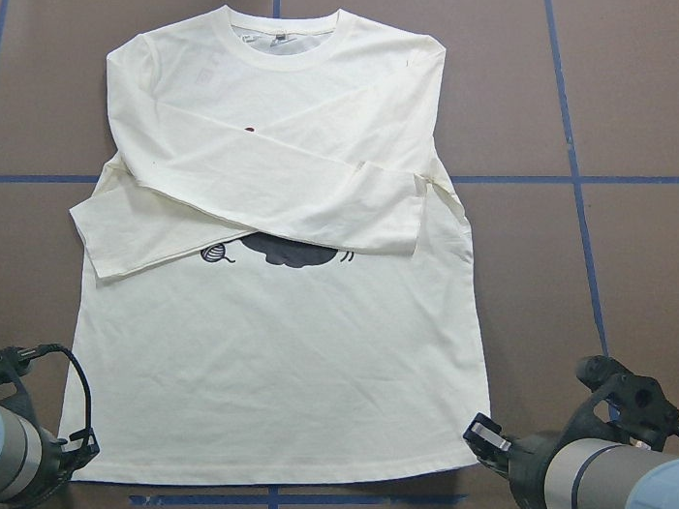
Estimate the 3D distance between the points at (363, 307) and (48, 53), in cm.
57.7
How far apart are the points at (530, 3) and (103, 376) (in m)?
0.806
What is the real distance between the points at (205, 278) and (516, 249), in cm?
39.7
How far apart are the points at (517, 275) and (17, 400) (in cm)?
59.4
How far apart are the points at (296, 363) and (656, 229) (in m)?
0.498
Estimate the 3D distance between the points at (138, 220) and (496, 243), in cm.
45.8
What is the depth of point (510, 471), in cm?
54.5
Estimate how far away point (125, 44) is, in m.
0.969
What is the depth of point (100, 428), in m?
0.784
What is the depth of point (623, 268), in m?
0.858
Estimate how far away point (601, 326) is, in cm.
82.8
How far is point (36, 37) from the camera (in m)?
0.974
